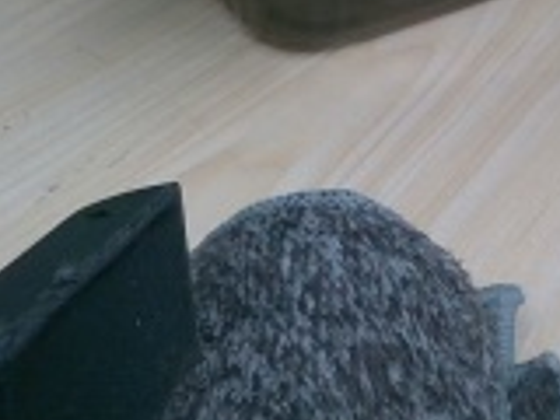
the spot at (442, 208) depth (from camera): 8.8 in
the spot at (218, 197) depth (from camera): 9.2 in
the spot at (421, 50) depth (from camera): 10.9 in
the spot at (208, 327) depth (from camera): 6.1 in
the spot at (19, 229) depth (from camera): 9.2 in
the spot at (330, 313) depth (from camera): 5.8 in
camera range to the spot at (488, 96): 10.1 in
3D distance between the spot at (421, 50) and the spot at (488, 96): 1.4 in
